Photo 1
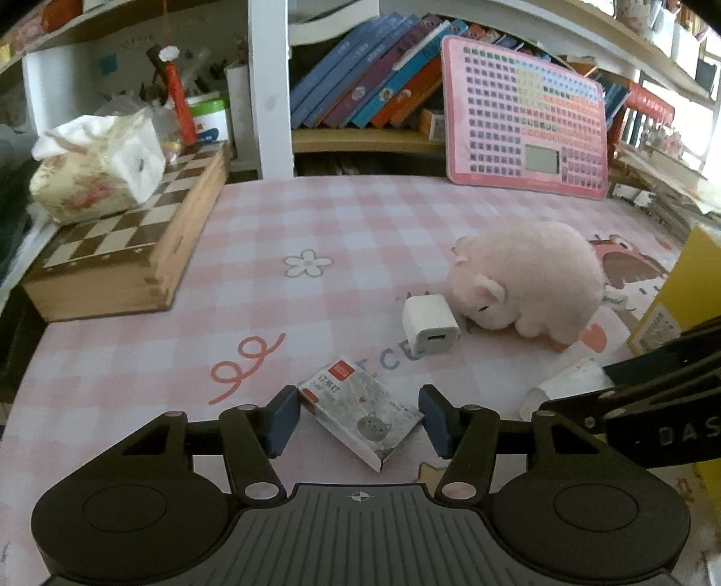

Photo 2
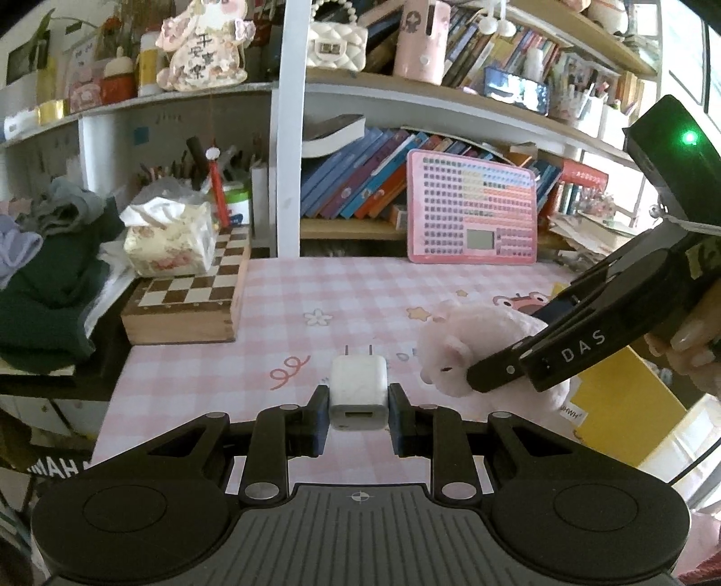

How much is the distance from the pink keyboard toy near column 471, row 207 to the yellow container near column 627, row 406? approximately 48.5 centimetres
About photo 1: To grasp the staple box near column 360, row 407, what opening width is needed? approximately 3.2 centimetres
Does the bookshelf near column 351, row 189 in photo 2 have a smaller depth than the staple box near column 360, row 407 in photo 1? no
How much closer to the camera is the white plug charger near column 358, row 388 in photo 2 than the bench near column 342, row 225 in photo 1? 17.3 centimetres
